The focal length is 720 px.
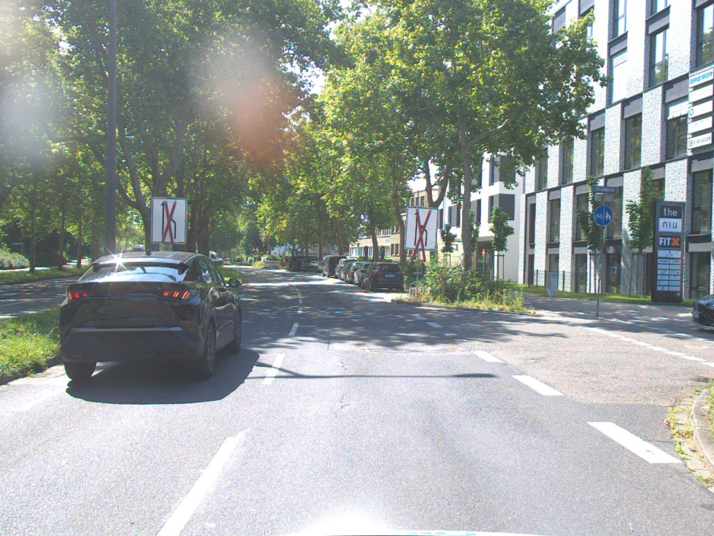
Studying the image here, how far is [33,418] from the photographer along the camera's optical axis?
23.6ft

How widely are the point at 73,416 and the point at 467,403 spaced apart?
4.18 m

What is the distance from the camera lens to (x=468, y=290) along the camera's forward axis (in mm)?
25884

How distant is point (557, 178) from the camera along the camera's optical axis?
156 feet

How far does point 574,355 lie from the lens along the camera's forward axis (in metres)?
12.4

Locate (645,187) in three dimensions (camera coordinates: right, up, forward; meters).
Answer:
(15.16, 4.00, 37.31)

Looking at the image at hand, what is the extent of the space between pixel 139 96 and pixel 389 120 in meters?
14.5

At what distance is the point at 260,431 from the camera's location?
6.59 m

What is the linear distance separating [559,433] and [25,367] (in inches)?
292

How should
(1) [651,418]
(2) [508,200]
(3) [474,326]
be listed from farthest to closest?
(2) [508,200] > (3) [474,326] > (1) [651,418]

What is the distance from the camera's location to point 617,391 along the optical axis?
8.81 meters

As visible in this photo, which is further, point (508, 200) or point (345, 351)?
point (508, 200)

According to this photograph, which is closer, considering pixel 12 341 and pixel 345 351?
pixel 12 341

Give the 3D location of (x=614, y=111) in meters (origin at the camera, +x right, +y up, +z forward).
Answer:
(14.54, 8.41, 40.21)

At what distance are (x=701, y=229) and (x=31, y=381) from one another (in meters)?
30.6

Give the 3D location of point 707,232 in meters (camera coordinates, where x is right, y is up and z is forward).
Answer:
(15.74, 1.54, 31.88)

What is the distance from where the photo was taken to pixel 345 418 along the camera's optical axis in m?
7.20

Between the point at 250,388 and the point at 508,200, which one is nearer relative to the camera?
the point at 250,388

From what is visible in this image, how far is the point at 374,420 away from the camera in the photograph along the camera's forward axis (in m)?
7.02

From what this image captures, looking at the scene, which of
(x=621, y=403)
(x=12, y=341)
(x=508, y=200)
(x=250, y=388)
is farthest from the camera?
(x=508, y=200)

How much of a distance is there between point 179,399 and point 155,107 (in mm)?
15674

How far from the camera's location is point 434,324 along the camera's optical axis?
59.5 ft

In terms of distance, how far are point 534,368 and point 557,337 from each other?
183 inches
